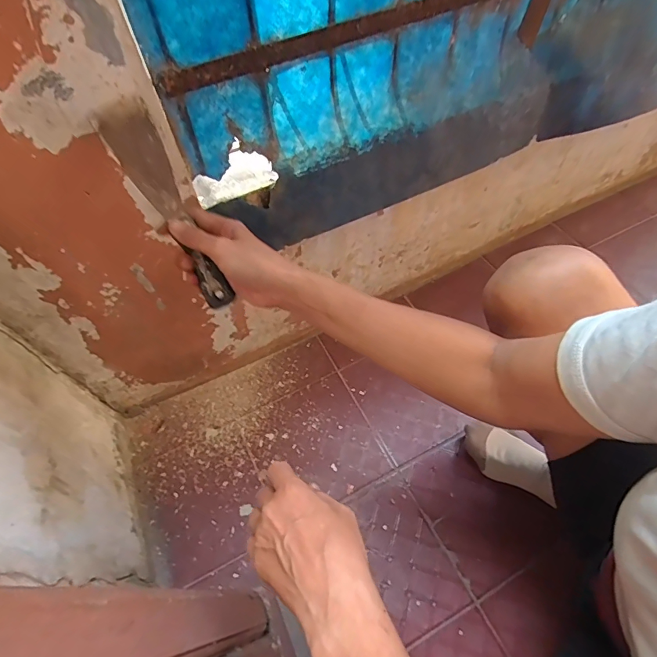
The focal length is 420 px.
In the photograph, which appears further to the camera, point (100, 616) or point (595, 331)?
point (595, 331)

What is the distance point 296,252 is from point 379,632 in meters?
0.48

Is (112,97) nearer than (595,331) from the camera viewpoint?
No

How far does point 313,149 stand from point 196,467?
522 mm

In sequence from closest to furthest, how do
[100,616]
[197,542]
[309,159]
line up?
[100,616], [309,159], [197,542]

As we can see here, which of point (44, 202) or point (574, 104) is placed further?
point (574, 104)

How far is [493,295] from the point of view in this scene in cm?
39.6

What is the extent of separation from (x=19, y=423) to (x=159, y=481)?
291 mm

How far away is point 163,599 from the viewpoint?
249 mm

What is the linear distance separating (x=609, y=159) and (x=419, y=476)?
2.617 feet

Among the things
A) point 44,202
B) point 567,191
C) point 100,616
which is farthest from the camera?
point 567,191

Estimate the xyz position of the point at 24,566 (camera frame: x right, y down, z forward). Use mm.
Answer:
(-256, 201, 350)

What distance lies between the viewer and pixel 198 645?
0.877 ft

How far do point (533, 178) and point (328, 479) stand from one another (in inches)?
27.06

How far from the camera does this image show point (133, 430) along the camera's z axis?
723mm

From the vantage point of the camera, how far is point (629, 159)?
3.074ft

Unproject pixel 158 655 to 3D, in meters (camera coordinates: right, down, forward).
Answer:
(-0.088, 0.170, 0.215)

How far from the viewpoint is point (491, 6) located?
19.25 inches

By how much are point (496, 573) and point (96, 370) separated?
2.109 ft

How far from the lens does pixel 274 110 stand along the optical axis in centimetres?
45.5

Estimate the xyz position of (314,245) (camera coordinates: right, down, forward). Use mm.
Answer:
(-20, -125, 622)

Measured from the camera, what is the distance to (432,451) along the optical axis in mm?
687

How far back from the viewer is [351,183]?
551 mm
